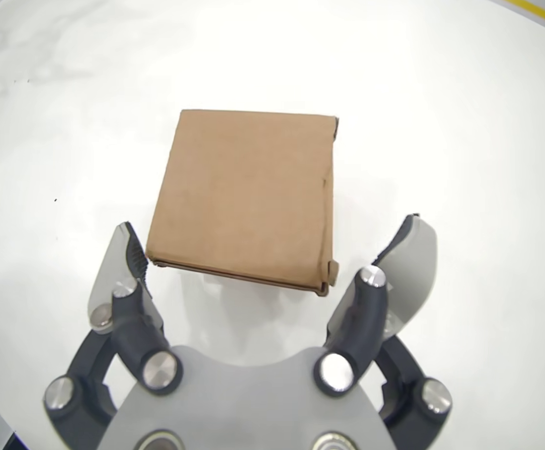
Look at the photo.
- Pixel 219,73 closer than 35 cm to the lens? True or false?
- True.
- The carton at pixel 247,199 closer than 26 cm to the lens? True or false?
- True.
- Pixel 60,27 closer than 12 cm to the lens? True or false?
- False.
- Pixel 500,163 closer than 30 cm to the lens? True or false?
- True.
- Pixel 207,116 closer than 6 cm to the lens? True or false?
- False.
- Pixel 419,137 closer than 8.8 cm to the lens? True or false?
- False.
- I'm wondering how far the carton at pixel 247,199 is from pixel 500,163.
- 23.1 cm.
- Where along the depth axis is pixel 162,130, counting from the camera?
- 21.0 cm.
